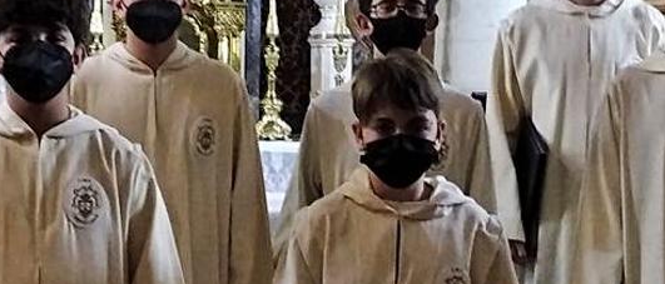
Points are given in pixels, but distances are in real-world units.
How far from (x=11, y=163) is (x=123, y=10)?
75 centimetres

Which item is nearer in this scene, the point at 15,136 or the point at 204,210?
the point at 15,136

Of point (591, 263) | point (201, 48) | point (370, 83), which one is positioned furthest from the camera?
point (201, 48)

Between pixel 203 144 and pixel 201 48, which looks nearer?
pixel 203 144

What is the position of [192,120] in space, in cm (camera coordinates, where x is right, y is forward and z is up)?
(-38, 385, 6)

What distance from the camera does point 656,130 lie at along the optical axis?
3.90 metres

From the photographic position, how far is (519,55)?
444 cm

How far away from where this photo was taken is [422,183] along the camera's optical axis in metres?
3.05

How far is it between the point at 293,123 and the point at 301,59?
34 centimetres

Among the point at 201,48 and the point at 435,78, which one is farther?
the point at 201,48

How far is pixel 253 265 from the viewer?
3.80 m

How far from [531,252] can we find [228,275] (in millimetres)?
1045

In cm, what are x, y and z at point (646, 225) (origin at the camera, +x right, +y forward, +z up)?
(85, 400, -22)

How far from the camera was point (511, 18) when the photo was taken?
4.50 metres

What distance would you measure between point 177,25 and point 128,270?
2.64 feet

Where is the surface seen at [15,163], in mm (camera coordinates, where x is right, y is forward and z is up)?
(-695, 3119, -48)

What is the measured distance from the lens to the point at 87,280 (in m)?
3.11

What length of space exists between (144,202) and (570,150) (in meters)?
1.63

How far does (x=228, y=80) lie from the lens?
3.91m

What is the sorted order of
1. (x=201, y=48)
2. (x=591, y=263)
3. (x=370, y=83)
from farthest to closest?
(x=201, y=48) → (x=591, y=263) → (x=370, y=83)

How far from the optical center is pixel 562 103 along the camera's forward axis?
4.40 metres

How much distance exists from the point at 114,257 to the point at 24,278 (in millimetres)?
206

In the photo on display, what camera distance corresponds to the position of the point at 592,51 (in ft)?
14.4
